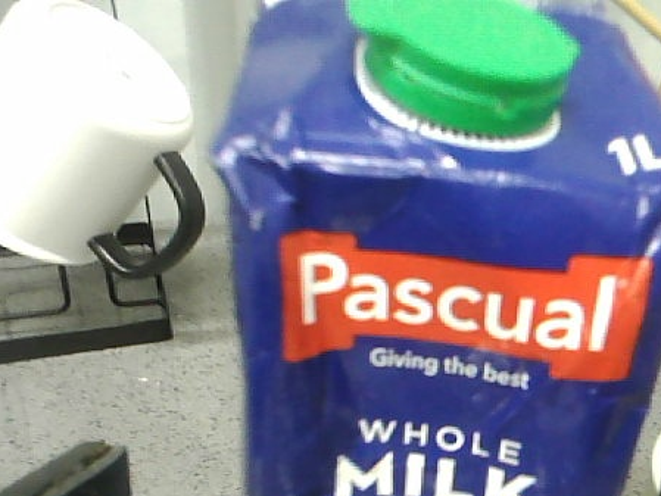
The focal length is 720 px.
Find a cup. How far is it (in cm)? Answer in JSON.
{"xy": [68, 117], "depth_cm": 28.9}
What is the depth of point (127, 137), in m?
0.311
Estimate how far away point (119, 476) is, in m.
0.100
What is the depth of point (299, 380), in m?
0.102
